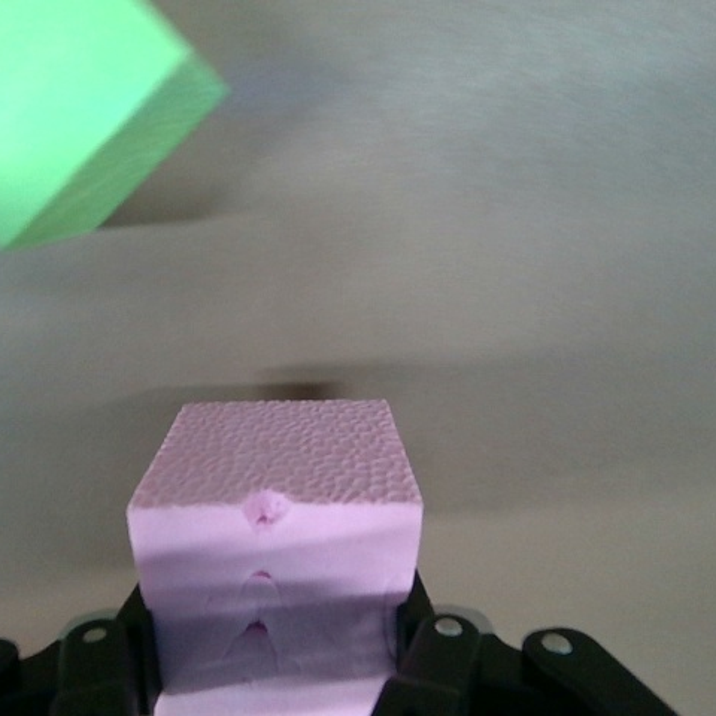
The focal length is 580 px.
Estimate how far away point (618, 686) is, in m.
0.094
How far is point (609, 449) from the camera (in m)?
0.214
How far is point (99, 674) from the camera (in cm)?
9.8
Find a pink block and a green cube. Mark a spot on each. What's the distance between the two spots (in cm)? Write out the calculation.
Pink block: pixel (275, 513), depth: about 11.6 cm
Green cube: pixel (32, 111), depth: about 11.6 cm
Offset across the image: about 9.6 cm
Depth offset = 11.6 - 11.6 = 0.0 cm
Total distance = sqrt(offset across the image^2 + depth offset^2) = sqrt(9.6^2 + 0.0^2) = 9.6 cm
